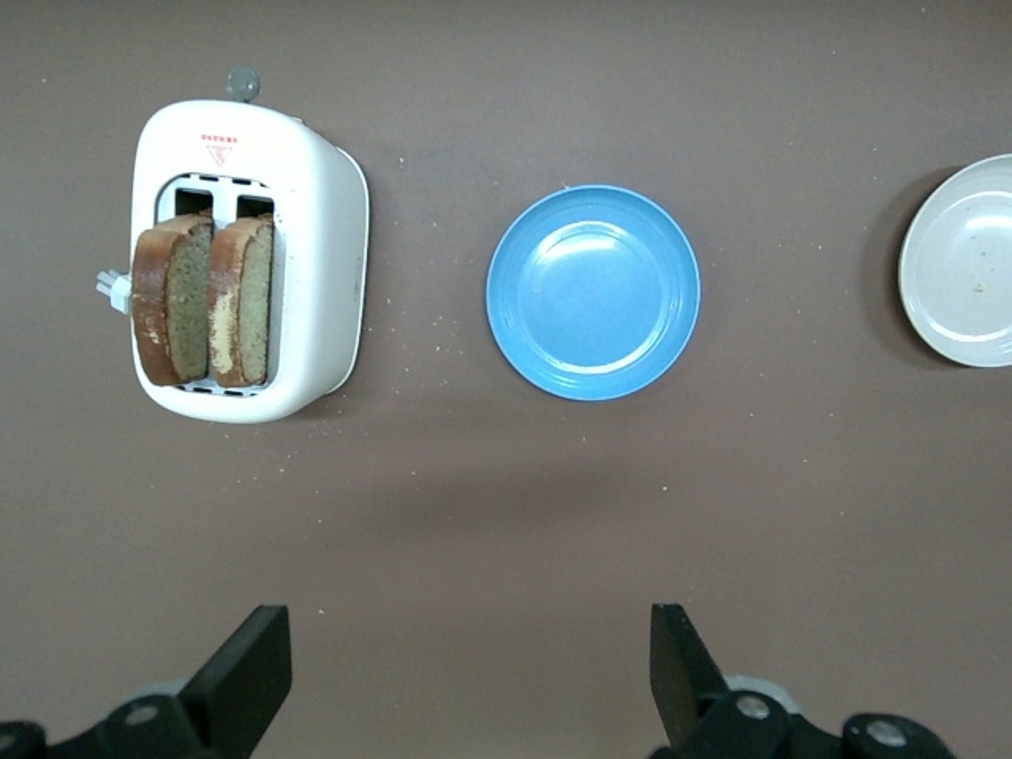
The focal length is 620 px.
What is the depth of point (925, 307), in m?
0.59
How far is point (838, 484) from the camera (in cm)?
63.3
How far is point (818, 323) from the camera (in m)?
0.60
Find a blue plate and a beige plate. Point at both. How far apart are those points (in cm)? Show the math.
Blue plate: at (593, 293), depth: about 58.4 cm
Beige plate: at (965, 261), depth: about 58.7 cm
Gap across the image: about 36.2 cm
Depth gap = 58.7 - 58.4 = 0.3 cm
Straight-line distance = sqrt(gap across the image^2 + depth gap^2) = sqrt(36.2^2 + 0.3^2) = 36.2 cm
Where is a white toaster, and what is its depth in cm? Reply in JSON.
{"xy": [324, 277], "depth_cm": 44.1}
